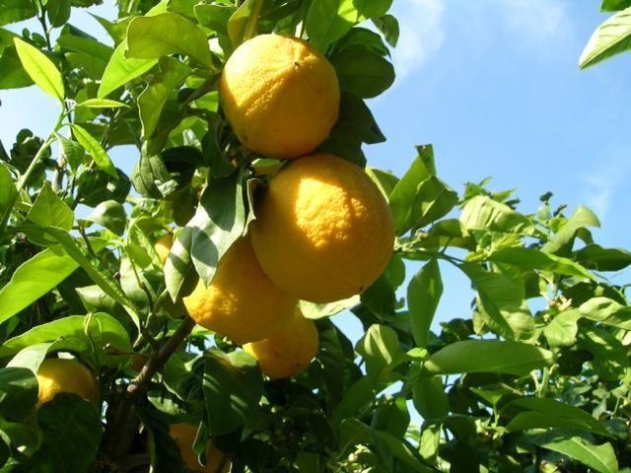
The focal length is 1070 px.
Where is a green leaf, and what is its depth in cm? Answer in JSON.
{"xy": [487, 358], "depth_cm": 74.8}
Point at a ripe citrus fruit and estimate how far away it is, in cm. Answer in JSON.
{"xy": [322, 229], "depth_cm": 59.0}
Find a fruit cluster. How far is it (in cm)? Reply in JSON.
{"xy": [294, 209], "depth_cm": 60.2}
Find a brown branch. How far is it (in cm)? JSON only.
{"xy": [135, 393], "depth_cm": 72.0}
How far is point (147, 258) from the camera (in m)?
0.728
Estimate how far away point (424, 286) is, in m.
0.758
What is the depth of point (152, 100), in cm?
63.1
